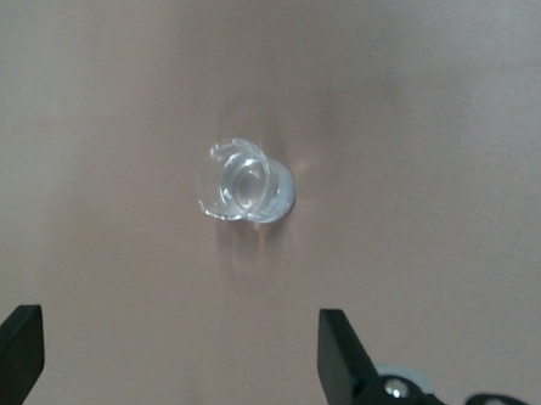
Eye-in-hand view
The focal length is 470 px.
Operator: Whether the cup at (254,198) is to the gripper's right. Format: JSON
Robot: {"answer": true}
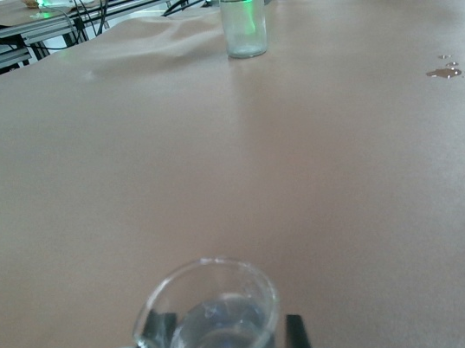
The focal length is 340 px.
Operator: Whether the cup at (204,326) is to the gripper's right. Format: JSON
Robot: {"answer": false}
